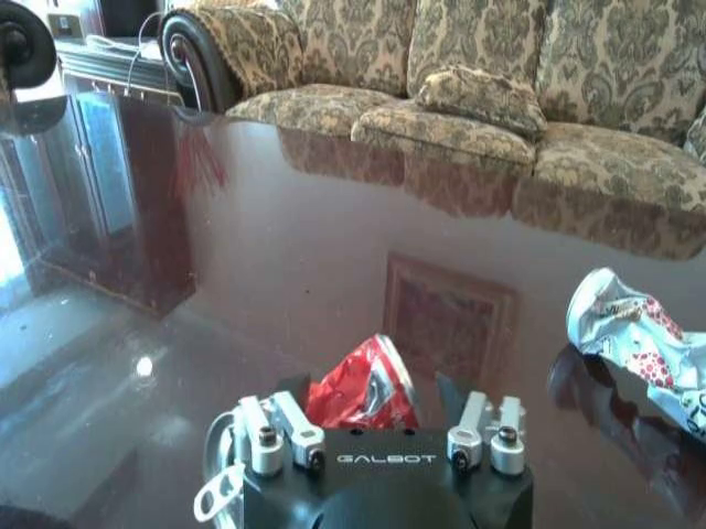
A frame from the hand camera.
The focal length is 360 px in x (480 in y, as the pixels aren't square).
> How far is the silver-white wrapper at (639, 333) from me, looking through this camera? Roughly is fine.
The camera is 28cm from the silver-white wrapper at (639, 333).
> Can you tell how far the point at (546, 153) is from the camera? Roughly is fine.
Roughly 107cm.
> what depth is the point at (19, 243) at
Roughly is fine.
About 40cm.
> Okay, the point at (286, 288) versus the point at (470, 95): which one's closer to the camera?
The point at (286, 288) is closer to the camera.
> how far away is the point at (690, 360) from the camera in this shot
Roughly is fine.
25cm, roughly.
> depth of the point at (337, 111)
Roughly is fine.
Roughly 127cm from the viewpoint.
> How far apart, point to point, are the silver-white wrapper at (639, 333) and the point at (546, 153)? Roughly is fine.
92cm or so.
